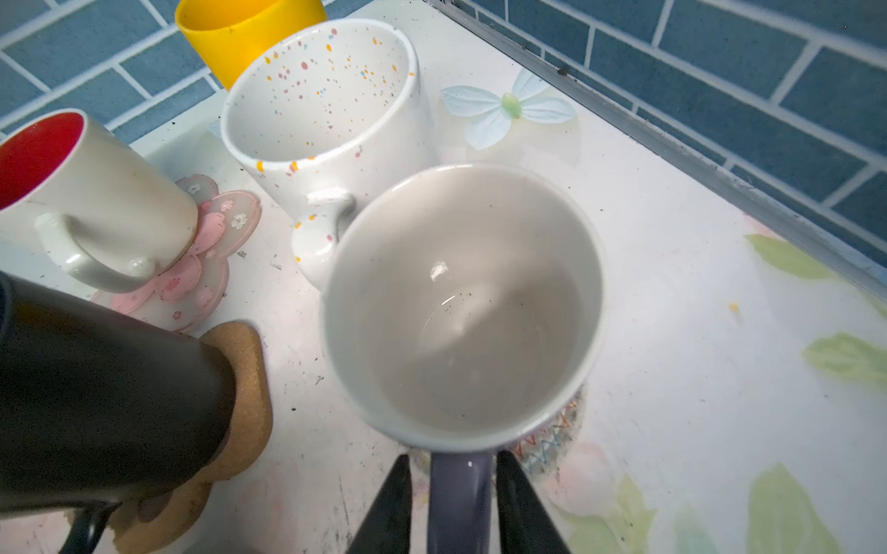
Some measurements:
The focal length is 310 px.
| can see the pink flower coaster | Yes. |
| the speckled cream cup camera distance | 0.18 meters. |
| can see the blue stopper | No. |
